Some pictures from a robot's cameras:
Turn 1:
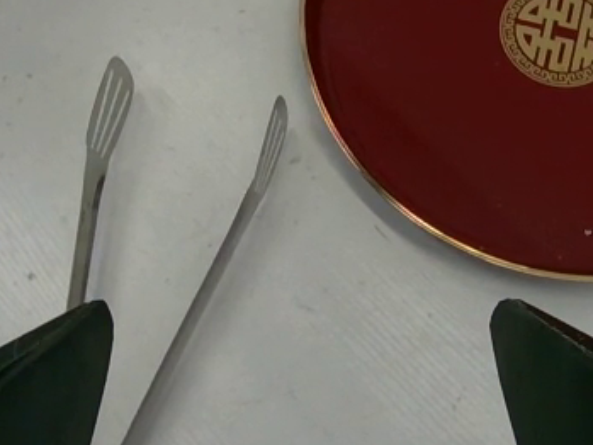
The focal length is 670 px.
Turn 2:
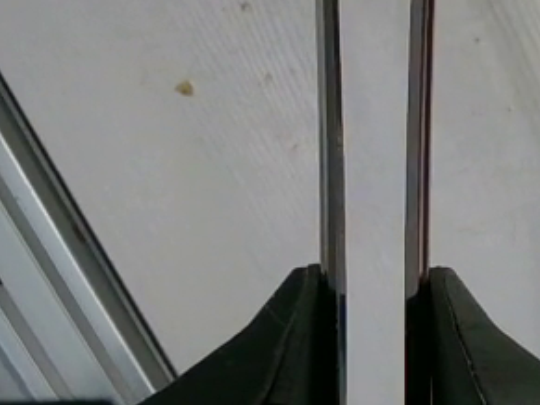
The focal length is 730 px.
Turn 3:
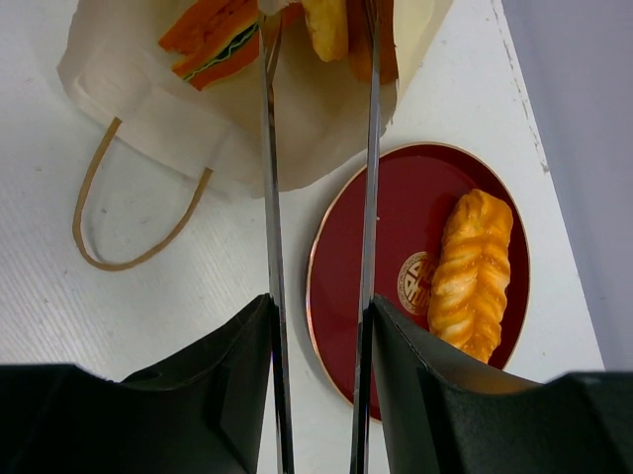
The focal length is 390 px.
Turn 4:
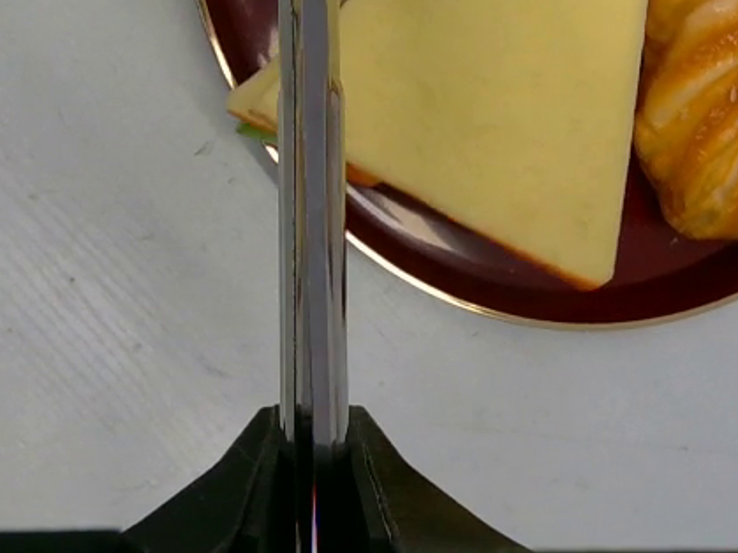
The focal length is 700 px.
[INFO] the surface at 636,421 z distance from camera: 30.5 centimetres
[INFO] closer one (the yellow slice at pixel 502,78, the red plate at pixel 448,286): the yellow slice
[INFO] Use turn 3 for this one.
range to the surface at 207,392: 6.5 centimetres
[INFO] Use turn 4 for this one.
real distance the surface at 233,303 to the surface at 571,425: 15.3 centimetres
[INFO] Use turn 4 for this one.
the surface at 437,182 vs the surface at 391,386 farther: the surface at 391,386
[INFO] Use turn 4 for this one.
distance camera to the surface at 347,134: 18.6 centimetres
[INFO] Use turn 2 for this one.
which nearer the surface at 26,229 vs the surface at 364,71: the surface at 364,71
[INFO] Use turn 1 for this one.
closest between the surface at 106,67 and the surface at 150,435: the surface at 150,435
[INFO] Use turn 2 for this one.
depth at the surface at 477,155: 31.6 centimetres
